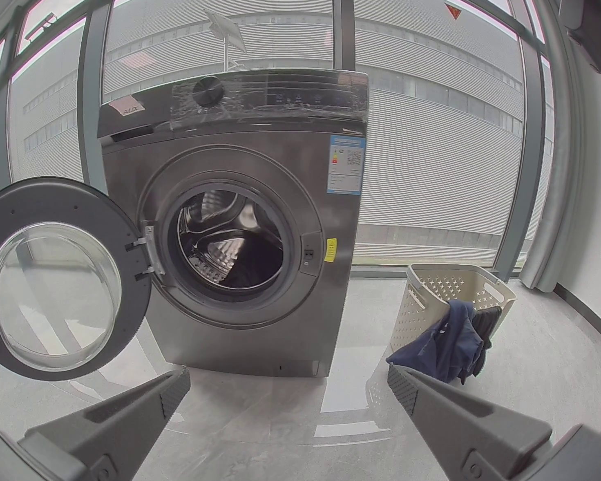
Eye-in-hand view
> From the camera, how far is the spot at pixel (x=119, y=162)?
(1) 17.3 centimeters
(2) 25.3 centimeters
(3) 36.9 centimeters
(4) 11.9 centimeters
3
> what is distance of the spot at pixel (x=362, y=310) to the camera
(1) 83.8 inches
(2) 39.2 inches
2
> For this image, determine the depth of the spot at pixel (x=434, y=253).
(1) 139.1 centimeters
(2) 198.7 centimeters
1
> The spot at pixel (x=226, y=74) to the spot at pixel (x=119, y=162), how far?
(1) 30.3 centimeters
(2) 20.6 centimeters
1
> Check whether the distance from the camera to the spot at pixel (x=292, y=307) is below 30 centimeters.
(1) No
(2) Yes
1
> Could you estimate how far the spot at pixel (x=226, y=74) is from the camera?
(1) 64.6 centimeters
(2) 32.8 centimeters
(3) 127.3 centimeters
2
